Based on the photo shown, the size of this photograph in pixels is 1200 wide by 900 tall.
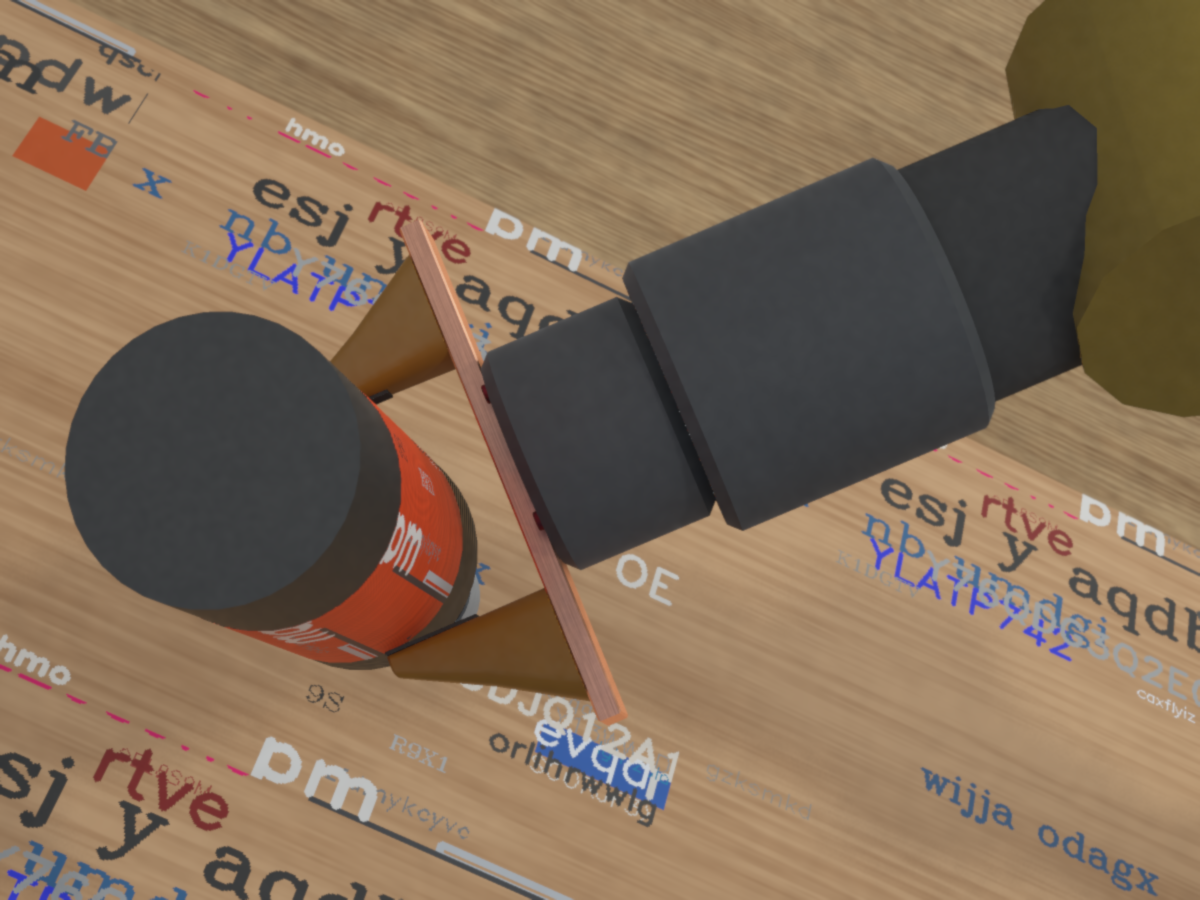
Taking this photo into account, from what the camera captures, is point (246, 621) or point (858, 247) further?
point (858, 247)

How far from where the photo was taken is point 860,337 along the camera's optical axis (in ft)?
1.66

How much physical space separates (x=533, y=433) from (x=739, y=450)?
0.159ft

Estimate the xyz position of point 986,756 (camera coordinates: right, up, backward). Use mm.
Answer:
(165, -131, -934)

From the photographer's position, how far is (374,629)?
50.5 cm

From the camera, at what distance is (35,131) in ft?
3.08

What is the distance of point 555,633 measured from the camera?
52.5cm

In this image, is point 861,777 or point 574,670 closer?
point 574,670

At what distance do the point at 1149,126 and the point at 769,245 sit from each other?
9.1cm

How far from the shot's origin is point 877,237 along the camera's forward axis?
1.668 feet

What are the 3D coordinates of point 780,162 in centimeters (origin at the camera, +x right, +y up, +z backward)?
(20.5, 32.6, -248.4)

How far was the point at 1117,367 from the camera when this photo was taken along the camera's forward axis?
52.5cm

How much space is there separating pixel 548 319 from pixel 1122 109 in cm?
50.1

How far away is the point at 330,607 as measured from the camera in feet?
1.52

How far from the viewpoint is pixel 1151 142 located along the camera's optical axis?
0.50 m

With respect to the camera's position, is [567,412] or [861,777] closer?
[567,412]

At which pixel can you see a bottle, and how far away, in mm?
(266, 493), 430 mm

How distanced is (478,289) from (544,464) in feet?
1.56
